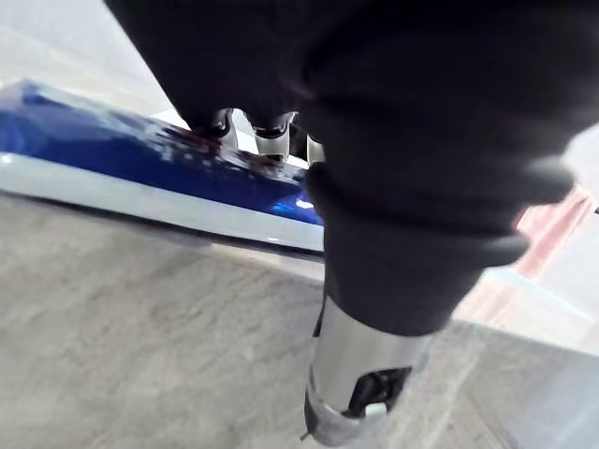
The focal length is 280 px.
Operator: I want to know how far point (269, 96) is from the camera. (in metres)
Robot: 0.076 metres.
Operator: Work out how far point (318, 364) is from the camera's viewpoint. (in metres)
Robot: 0.080 metres.
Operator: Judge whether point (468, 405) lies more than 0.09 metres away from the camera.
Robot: Yes.
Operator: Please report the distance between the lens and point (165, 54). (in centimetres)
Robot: 6.7 centimetres.
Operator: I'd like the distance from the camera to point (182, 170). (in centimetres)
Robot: 6.4 centimetres.
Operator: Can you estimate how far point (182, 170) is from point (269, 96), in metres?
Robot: 0.031 metres.
